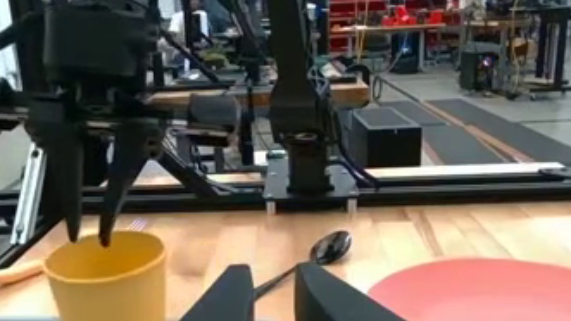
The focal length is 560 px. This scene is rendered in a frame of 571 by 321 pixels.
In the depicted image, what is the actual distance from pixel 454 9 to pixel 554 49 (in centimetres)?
110.3

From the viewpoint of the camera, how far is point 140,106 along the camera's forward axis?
356 mm

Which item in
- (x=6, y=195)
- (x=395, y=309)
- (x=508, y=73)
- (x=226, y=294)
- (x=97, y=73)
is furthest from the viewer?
(x=508, y=73)

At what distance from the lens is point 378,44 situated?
611.4cm

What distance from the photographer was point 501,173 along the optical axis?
2.804ft

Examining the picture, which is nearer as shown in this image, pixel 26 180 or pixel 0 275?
pixel 0 275

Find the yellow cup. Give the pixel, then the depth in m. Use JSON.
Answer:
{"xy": [111, 306], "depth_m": 0.334}

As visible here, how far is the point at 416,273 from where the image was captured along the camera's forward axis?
550 mm

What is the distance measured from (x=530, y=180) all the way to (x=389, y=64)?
18.240 ft

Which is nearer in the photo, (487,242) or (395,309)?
(395,309)

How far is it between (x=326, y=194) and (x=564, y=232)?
28.8cm

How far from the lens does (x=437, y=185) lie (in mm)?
808

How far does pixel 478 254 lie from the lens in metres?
0.615

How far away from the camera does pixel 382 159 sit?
285.3cm

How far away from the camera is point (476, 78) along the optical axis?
6154 mm

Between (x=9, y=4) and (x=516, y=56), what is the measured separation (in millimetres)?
6072

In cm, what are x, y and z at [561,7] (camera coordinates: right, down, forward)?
(268.3, -148.7, 581.7)

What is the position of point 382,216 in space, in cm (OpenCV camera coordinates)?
(12.5, 7.5, 74.9)
